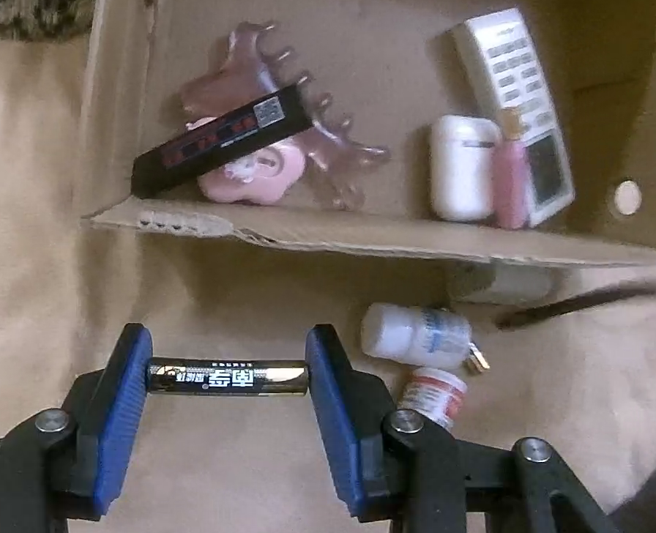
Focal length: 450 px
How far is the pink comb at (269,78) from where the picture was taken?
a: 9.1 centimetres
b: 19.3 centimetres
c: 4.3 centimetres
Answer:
b
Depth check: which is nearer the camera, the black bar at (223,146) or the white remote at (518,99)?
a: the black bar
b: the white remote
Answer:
a
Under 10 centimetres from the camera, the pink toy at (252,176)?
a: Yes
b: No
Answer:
b
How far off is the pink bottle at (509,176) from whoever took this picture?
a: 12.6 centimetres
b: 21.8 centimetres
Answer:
b
